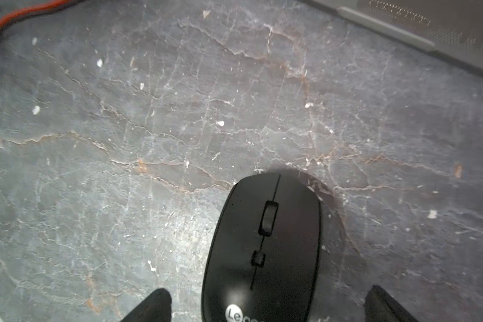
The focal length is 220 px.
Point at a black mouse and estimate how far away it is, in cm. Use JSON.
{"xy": [264, 251], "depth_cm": 11.2}
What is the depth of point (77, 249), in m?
0.17
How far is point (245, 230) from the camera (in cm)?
11.7
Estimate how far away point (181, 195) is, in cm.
15.1
